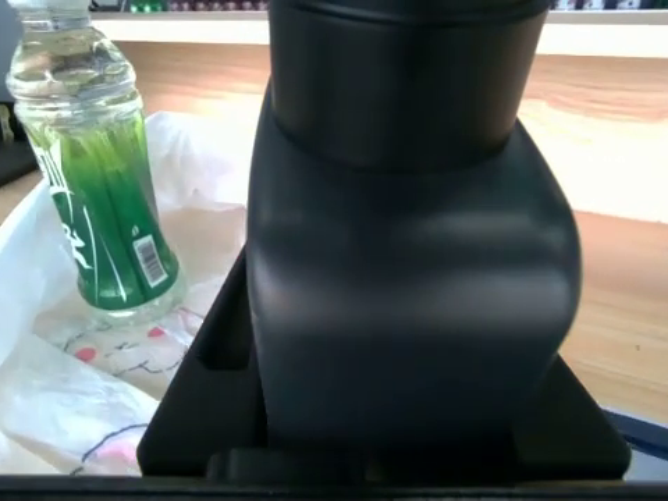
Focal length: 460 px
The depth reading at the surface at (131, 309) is twelve inches.
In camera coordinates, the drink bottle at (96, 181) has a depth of eleven inches.
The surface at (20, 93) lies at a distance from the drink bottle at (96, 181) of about two inches.
